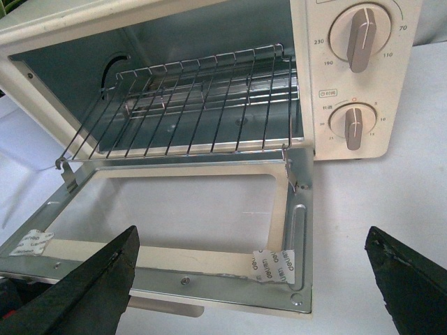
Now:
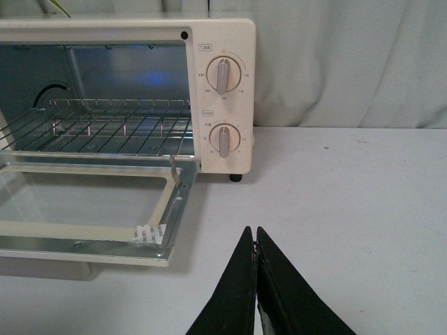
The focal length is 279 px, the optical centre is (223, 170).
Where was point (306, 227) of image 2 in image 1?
out of view
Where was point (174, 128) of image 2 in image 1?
[264, 89]
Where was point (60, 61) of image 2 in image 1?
hidden
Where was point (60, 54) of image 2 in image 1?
hidden
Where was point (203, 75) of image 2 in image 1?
[323, 40]
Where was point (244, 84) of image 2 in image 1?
[396, 42]
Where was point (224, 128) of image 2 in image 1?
[355, 112]
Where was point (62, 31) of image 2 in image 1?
[108, 21]
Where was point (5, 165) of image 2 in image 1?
[95, 171]
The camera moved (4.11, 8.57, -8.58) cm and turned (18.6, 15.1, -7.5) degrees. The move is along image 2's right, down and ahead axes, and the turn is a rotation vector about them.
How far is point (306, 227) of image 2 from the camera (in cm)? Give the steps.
In image 1: out of view, so can't triangulate
Depth ~ 32.2 cm
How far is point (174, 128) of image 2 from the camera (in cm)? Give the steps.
In image 1: (264, 89)
Lens distortion: small
Corrected for the turn = (264, 89) rotated by (-18.6, -15.1, 7.5) degrees = (193, 183)
Parallax in y = 183 - 128 = 55 px
Pixels from centre = 183 - 170 = 13 px
Depth = (focal length * move down - pixels from centre * move ahead) / parallax = (279 * 8.57 - 13 * (-8.58)) / 55 = (2391.03 - (-111.54)) / 55 = 2502.57 / 55 = 45.5 cm
